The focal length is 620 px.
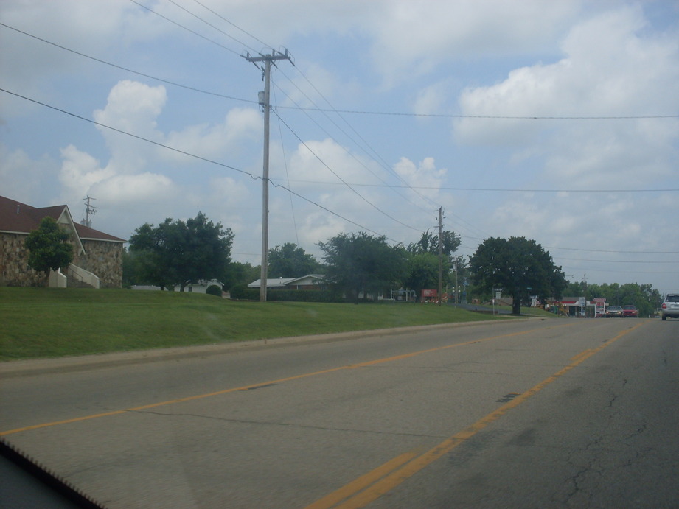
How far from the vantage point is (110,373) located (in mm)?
12823

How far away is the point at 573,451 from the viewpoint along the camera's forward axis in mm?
6655

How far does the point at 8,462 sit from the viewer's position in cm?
468

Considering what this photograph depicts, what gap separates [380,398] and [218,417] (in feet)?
8.72

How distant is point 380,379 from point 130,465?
6.43m

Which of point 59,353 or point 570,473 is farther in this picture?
point 59,353

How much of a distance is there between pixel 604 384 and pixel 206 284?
67.7m

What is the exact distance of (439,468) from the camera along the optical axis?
5.93 m

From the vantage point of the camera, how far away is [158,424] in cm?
774

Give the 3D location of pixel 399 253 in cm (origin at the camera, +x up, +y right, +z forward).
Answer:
(15, 612, 6340)

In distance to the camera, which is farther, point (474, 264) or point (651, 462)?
point (474, 264)

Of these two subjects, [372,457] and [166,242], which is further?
[166,242]

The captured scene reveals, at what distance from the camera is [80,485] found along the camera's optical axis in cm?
526

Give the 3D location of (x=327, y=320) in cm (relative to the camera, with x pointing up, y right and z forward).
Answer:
(-303, -54, 2827)

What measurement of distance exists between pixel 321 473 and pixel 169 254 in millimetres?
54961

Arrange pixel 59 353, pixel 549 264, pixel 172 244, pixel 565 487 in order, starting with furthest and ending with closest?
pixel 549 264 > pixel 172 244 > pixel 59 353 > pixel 565 487

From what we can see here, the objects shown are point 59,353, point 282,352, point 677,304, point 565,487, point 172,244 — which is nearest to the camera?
point 565,487

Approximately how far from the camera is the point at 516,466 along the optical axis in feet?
19.8

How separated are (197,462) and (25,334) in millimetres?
11668

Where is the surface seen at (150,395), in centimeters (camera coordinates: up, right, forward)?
(-229, -307, 1007)

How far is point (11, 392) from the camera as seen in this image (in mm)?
10167

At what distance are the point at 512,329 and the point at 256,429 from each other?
2475 centimetres

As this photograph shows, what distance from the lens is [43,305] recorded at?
2388cm
